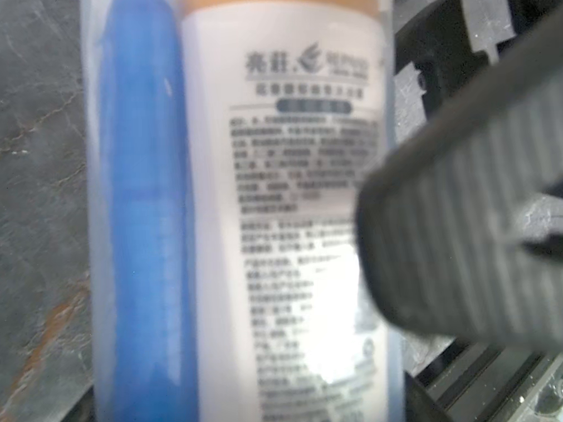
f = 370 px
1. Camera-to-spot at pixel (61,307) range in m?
0.141 metres from the camera.
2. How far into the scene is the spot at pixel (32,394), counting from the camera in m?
It's about 0.136 metres away.
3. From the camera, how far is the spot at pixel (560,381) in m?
0.316 metres.
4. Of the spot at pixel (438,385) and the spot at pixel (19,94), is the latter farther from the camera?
no
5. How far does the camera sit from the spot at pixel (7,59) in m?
0.131 metres, roughly.
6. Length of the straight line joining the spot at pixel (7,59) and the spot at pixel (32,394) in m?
Roughly 0.117 metres in a straight line.
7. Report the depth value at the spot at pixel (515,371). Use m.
0.291 metres from the camera.
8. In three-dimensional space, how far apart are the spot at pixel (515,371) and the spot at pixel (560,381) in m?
That's roughly 0.055 metres.
